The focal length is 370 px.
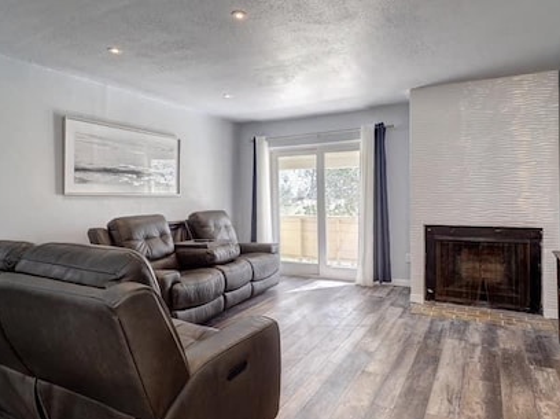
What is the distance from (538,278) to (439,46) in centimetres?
241

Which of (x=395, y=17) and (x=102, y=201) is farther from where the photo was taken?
(x=102, y=201)

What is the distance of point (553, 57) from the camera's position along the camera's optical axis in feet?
9.68

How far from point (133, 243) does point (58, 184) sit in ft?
2.85

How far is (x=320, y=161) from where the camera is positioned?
528 cm

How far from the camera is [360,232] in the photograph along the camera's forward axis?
15.9ft

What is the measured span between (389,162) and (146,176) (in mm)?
3027

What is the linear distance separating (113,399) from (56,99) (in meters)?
3.10

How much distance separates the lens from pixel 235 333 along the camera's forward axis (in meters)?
1.63

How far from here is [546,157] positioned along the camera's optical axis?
11.0 ft

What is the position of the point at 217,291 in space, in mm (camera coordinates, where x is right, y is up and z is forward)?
(-590, -782, 3572)

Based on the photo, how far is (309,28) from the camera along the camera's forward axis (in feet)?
8.18

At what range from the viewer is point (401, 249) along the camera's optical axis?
472cm

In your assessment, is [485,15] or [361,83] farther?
[361,83]

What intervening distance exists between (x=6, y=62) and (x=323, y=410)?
11.7 ft

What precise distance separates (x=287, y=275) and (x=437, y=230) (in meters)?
2.45

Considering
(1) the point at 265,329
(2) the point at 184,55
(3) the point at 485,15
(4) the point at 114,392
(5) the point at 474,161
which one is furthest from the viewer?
(5) the point at 474,161

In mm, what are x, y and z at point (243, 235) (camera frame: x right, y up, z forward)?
(-564, -401, 5873)

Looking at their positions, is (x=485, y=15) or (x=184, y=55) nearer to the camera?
(x=485, y=15)

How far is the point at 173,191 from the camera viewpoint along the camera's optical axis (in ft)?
15.5

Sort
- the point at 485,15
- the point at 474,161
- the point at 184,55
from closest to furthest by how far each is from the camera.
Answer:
1. the point at 485,15
2. the point at 184,55
3. the point at 474,161

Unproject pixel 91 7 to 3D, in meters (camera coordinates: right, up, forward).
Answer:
(-1.15, 1.24, 2.25)

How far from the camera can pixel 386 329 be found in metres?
3.24
